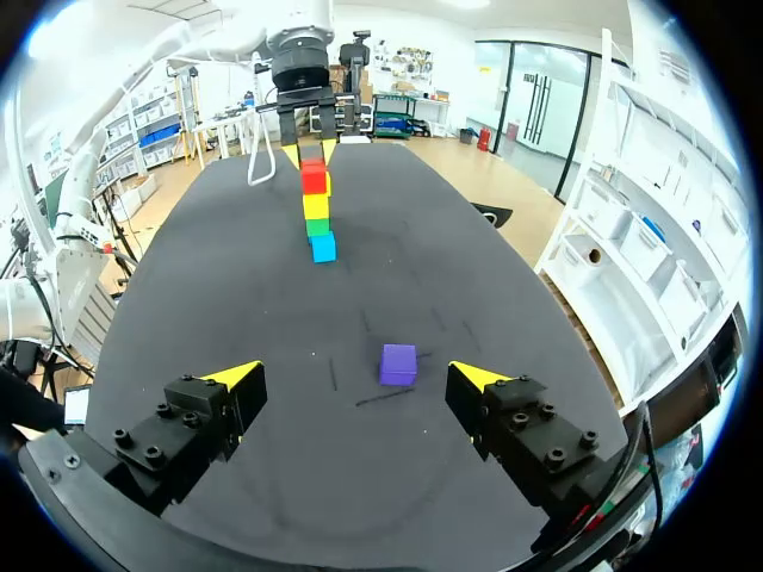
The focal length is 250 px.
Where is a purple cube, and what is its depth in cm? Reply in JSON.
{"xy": [398, 358], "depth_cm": 21.2}
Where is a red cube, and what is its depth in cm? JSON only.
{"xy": [314, 167], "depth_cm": 29.2}
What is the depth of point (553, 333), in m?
0.263
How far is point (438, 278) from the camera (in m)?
0.329
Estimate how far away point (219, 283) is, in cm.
30.7
